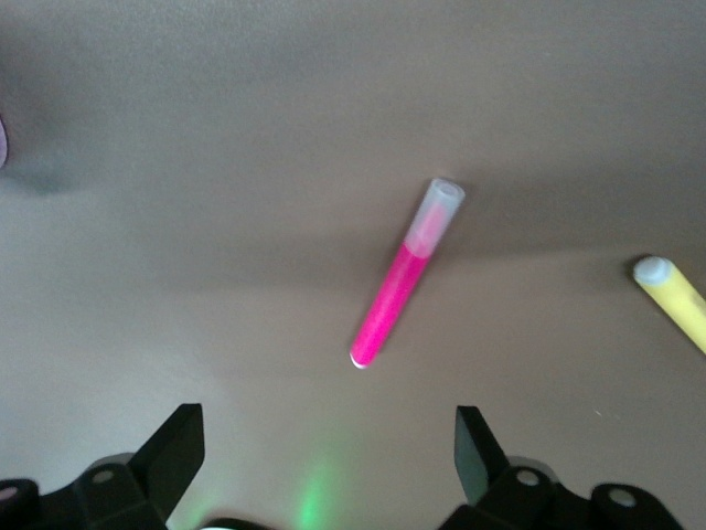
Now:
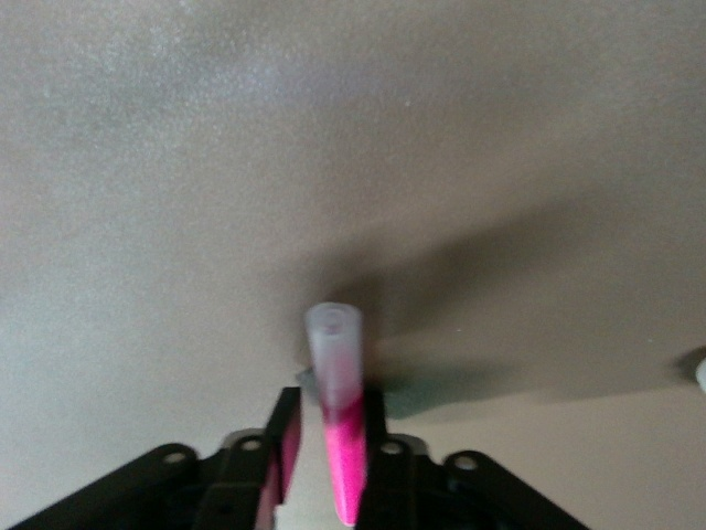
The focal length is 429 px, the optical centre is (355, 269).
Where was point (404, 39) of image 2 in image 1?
[570, 16]
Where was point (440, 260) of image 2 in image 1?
[525, 162]
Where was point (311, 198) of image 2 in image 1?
[465, 99]
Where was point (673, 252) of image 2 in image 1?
[655, 185]
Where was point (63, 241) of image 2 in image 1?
[254, 84]
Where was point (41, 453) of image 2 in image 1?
[86, 280]
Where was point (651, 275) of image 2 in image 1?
[639, 198]
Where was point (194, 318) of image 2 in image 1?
[325, 170]
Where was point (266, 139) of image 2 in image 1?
[457, 51]
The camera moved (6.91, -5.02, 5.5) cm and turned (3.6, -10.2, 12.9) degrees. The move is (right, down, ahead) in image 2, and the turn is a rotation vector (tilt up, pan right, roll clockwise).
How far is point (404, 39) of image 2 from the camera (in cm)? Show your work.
Match in image 1: (570, 16)
Lens distortion: small
With the camera's turn undone = (570, 16) rotated by (-3.6, 10.2, -12.9) degrees = (598, -24)
Shift in x = 598 − 404 = 194 px
Pixels from centre = 598 − 355 = 243 px
Depth = (focal length × move right − pixels from centre × move ahead) / shift = (429 × 6.91 − 243 × 5.5) / 194 = (2964.39 − 1336.5) / 194 = 1627.89 / 194 = 8.4 cm
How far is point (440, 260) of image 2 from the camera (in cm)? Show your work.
Match in image 1: (525, 162)
Lens distortion: small
With the camera's turn undone = (525, 162) rotated by (-3.6, 10.2, -12.9) degrees = (588, 136)
Shift in x = 588 − 440 = 148 px
Pixels from centre = 588 − 355 = 233 px
Depth = (focal length × move right − pixels from centre × move ahead) / shift = (429 × 6.91 − 233 × 5.5) / 148 = (2964.39 − 1281.5) / 148 = 1682.89 / 148 = 11.4 cm
